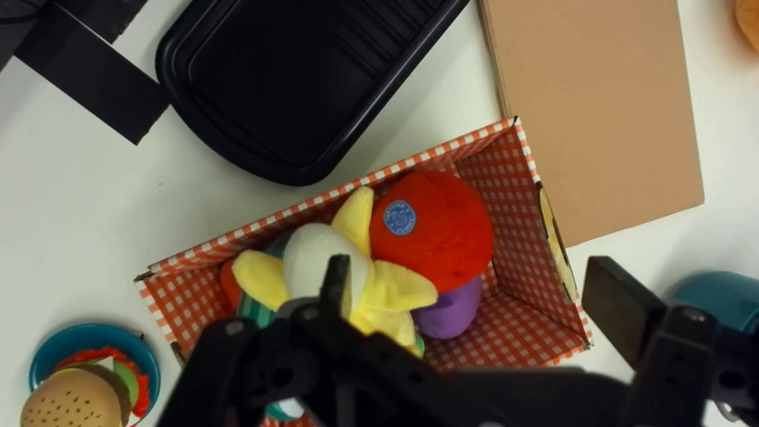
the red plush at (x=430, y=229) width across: 79mm
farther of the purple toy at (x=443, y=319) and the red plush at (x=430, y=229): the purple toy
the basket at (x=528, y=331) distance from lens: 341mm
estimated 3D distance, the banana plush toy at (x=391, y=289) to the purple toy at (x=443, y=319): 96mm
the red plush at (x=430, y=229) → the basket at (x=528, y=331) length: 147mm
